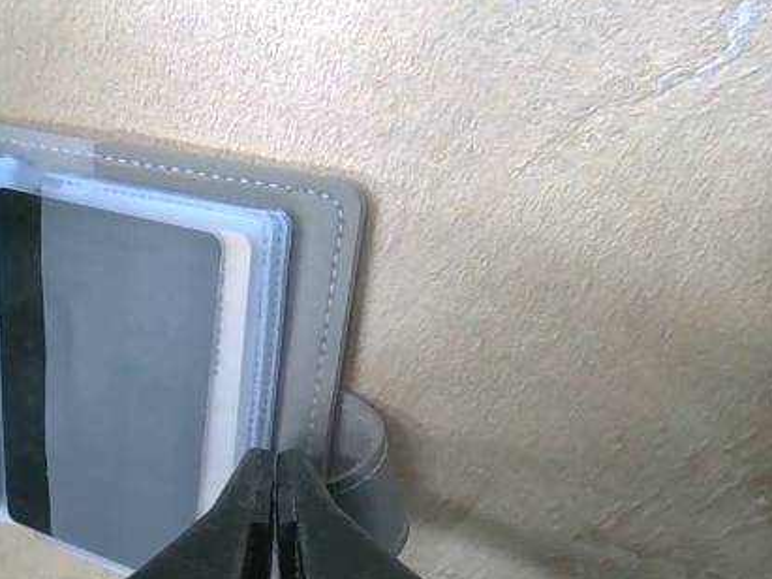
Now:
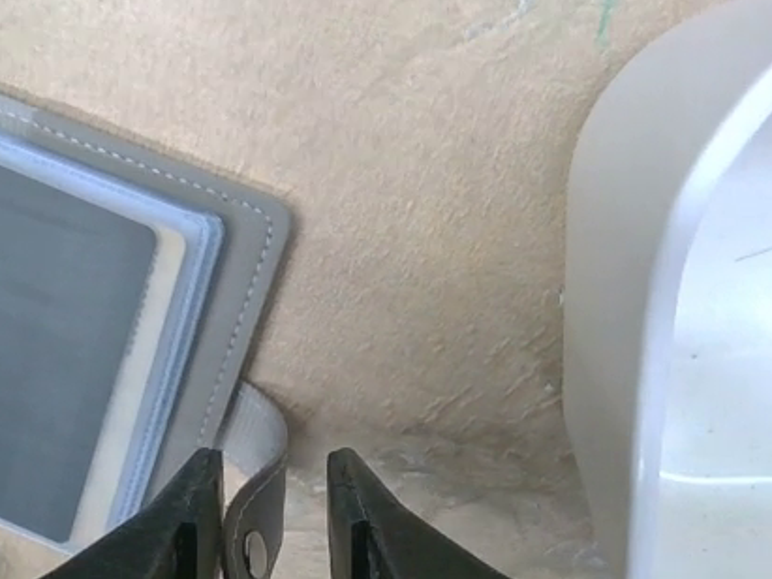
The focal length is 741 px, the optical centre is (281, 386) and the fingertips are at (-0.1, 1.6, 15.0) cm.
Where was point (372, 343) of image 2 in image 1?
[538, 436]
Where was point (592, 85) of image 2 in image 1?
out of view
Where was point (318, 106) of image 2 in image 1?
[477, 174]
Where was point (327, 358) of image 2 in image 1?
[485, 450]
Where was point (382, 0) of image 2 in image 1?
[554, 54]
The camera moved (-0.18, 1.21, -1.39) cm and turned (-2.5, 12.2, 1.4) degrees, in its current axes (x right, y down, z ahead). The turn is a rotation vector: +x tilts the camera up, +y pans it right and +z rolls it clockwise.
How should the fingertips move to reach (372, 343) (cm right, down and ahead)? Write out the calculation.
Match in image 1: (538, 436)
Lens distortion: small
Corrected for the turn = (538, 436) rotated by (2.5, -12.2, -1.4) degrees = (371, 398)
Parallax in y = 398 − 343 = 55 px
Pixels from centre = 398 − 386 = 12 px
Depth = (focal length × move down − pixels from centre × move ahead) / parallax = (741 × 1.21 − 12 × (-1.39)) / 55 = (896.61 − (-16.68)) / 55 = 913.29 / 55 = 16.6 cm
Right of the camera = (x − centre x) × depth / focal length = (372 − 281) × 16.6 / 741 = 2.0 cm
Down from the camera = (y − centre y) × depth / focal length = (343 − 386) × 16.6 / 741 = -1.0 cm
From the fingertips = (right, down, depth) − fingertips = (2.0, -1.0, 16.6) − (-0.1, 1.6, 15.0) = (2.1, -2.6, 1.6) cm
Between the fingers? no
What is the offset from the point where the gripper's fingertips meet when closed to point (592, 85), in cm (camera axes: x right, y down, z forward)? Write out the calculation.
Match in image 1: out of view, so can't triangulate
Depth by eye ≈ 13.5 cm
Right of the camera = (x − centre x) × depth / focal length = (592 − 281) × 13.5 / 741 = 5.7 cm
Down from the camera = (y − centre y) × depth / focal length = (85 − 386) × 13.5 / 741 = -5.5 cm
From the fingertips = (right, down, depth) − fingertips = (5.7, -5.5, 13.5) − (-0.1, 1.6, 15.0) = (5.8, -7.1, -1.5) cm
Between the fingers? no
